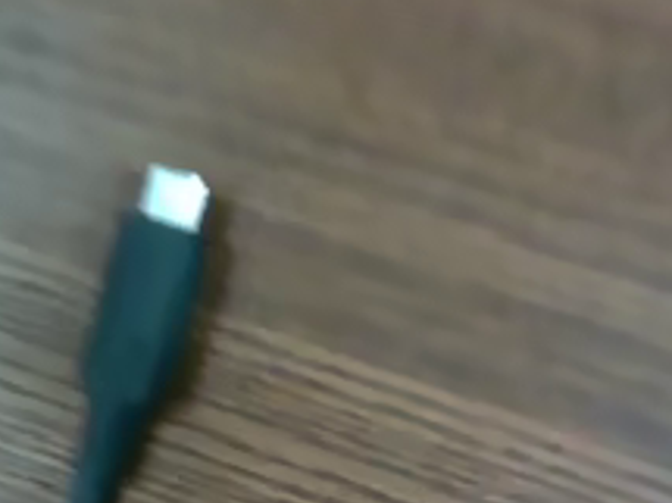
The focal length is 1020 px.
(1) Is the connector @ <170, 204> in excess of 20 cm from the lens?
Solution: No.
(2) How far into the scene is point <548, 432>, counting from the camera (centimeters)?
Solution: Around 13.7 cm.
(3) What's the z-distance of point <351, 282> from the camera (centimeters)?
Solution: Around 13.5 cm.
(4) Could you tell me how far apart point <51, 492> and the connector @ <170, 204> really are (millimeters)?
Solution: Around 41 mm.
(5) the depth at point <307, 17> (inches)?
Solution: Around 5.3 in.
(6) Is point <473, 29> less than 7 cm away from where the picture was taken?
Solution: No.
